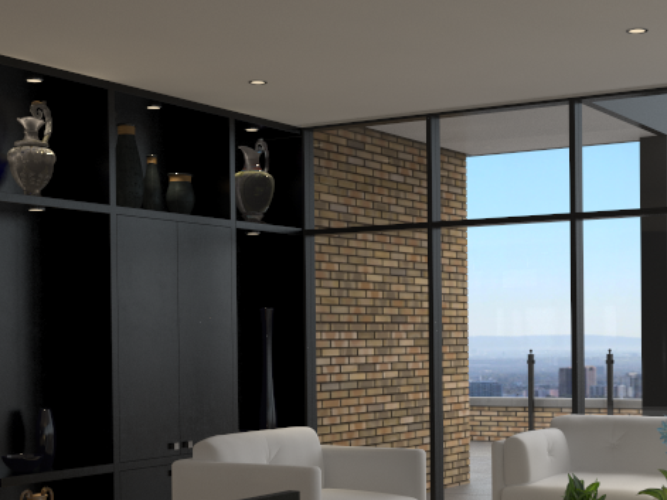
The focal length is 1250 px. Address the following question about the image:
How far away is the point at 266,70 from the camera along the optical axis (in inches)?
267

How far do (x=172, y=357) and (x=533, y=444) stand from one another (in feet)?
7.17

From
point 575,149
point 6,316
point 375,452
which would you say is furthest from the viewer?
point 575,149

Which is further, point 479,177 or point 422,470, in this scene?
point 479,177

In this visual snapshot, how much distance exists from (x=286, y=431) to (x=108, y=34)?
210cm

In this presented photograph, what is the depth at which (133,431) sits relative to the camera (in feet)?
23.2

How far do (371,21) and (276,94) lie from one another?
176 cm

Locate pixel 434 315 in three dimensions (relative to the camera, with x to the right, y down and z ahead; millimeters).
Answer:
(640, 414, 7928)

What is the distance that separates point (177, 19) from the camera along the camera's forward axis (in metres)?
5.75

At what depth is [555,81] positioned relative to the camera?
23.0ft

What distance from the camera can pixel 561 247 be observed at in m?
7.51

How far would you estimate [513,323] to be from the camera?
766 cm

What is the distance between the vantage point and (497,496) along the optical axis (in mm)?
6608

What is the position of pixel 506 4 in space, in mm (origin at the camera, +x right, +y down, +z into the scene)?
(747, -1052, 5443)

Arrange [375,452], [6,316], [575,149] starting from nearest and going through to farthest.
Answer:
[375,452] < [6,316] < [575,149]

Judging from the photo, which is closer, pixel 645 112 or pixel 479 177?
pixel 645 112

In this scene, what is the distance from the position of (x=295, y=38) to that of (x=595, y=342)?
8.67ft

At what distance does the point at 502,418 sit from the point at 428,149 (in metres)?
1.77

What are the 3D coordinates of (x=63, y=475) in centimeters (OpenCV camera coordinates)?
(-141, 118, 663)

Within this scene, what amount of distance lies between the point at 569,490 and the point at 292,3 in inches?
94.2

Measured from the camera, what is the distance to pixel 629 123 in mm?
7314

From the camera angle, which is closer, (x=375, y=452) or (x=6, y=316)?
(x=375, y=452)

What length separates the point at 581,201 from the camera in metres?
7.46
